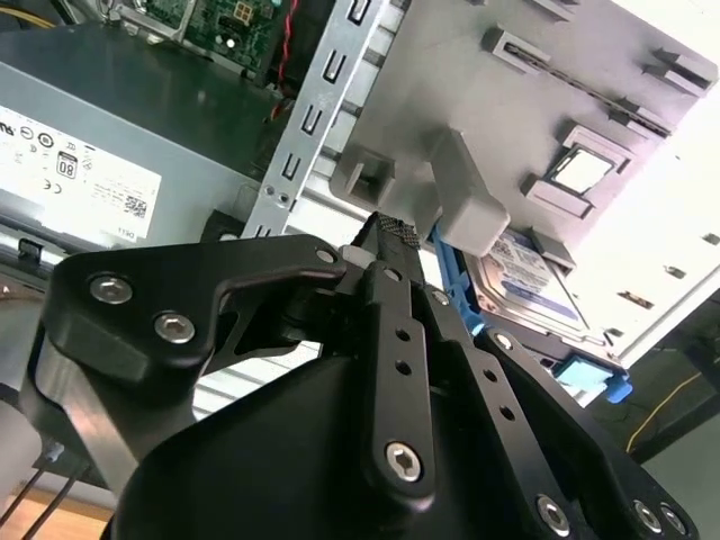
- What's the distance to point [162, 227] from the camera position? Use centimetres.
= 22.3
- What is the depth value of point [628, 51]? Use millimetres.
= 305
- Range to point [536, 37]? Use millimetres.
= 303
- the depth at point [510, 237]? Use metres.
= 0.357
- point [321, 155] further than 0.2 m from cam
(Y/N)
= Y
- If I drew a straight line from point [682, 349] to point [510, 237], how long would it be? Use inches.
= 58.8
